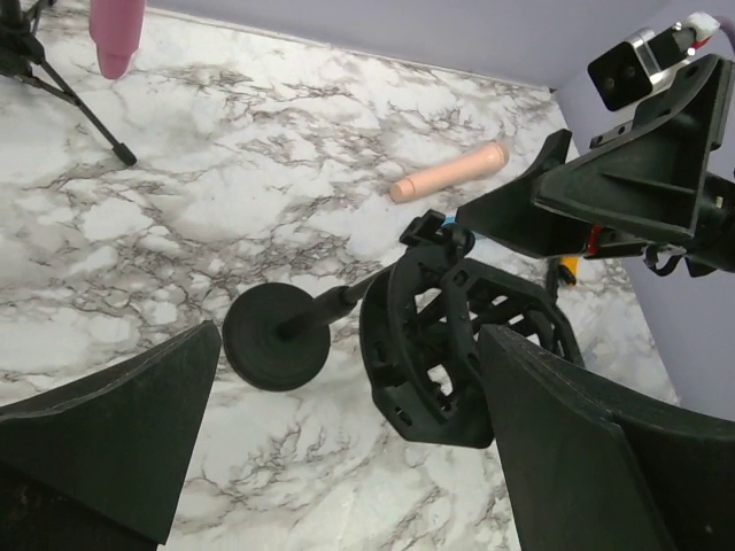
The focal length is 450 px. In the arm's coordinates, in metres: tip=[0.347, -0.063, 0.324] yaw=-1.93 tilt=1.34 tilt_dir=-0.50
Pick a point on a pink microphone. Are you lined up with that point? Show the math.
Pink microphone: at (116, 20)
Spot straight below the gripper: (189, 428)
Error right in the image: about -0.114 m
Error up in the image: about 0.238 m
Image right, in the arm's axes = (cos(yaw), sin(yaw)) = (cos(-1.93), sin(-1.93)) = (-0.352, -0.936)
Image up, in the arm's axes = (-sin(yaw), cos(yaw)) = (0.936, -0.352)
Move = error right * image right + error up * image up = -0.114 * (-0.352, -0.936) + 0.238 * (0.936, -0.352) = (0.263, 0.023) m
New position = tip + move = (0.347, -0.063) + (0.263, 0.023) = (0.610, -0.040) m
Distance to move = sqrt(0.263^2 + 0.023^2) = 0.264 m
Lined up (within 0.02 m)? 0.264 >= 0.02, so no
